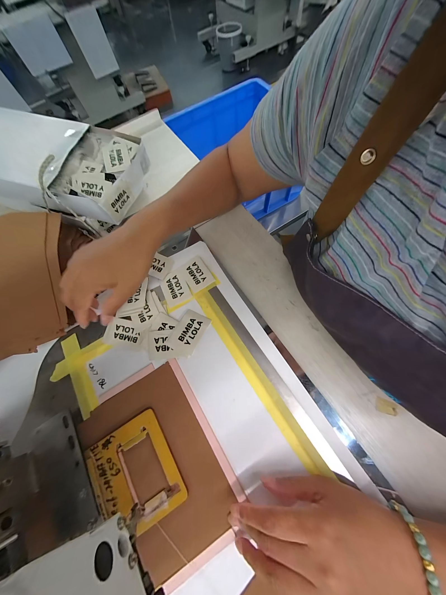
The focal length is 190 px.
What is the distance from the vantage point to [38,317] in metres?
0.263

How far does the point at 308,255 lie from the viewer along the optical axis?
0.671 ft

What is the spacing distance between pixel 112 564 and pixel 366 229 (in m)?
0.326

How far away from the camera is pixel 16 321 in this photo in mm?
256

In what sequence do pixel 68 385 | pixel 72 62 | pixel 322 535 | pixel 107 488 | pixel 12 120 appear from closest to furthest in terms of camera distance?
pixel 322 535 → pixel 107 488 → pixel 68 385 → pixel 12 120 → pixel 72 62

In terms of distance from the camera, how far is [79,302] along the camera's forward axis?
0.748ft

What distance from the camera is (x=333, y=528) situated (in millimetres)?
161

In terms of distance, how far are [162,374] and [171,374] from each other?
12mm

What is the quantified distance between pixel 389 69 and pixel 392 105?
20mm

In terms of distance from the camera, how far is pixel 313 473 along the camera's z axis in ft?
0.710

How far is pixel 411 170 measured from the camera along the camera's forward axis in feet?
0.484

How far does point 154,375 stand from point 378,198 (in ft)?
1.048

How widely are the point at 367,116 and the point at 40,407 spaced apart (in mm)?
478

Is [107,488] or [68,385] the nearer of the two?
[107,488]

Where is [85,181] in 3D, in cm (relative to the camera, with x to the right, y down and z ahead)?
(-22.9, -19.3, 32.4)

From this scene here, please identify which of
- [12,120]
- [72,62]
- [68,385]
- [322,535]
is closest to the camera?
[322,535]

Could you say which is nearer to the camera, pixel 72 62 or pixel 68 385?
pixel 68 385

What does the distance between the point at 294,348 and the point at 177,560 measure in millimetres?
270

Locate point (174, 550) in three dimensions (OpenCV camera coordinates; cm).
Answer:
(-5.2, 27.3, 21.0)

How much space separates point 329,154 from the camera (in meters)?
0.179

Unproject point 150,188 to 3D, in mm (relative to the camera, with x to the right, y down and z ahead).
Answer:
(-165, -249, 443)

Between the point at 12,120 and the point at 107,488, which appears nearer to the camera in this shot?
the point at 107,488

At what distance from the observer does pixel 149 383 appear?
271 millimetres
